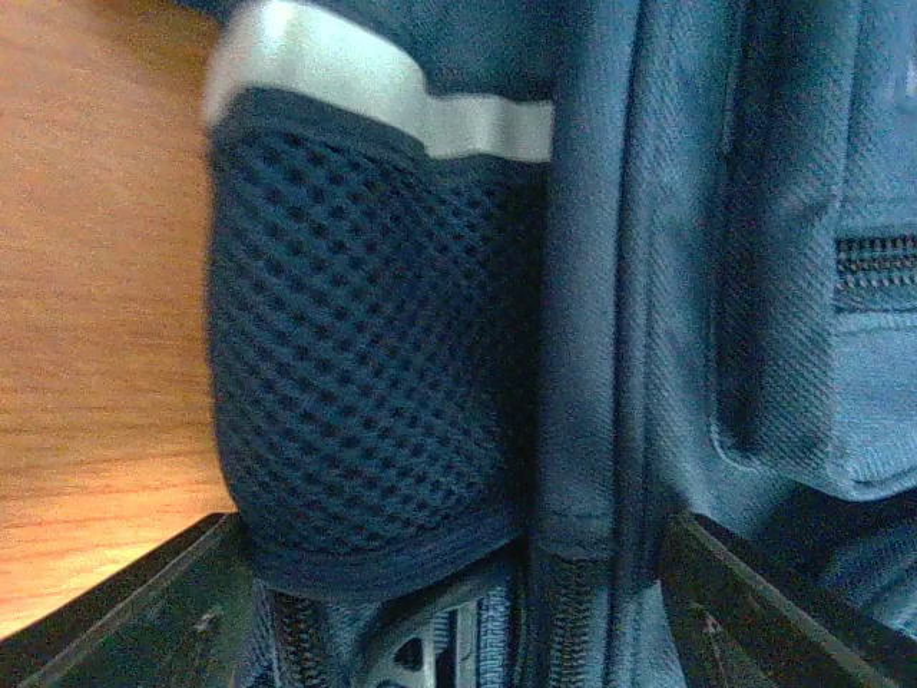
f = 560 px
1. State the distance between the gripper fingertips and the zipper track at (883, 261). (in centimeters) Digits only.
8.1
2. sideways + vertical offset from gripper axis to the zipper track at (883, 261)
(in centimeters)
right by 6.5 / up by 4.7
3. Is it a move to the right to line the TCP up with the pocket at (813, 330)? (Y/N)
Y
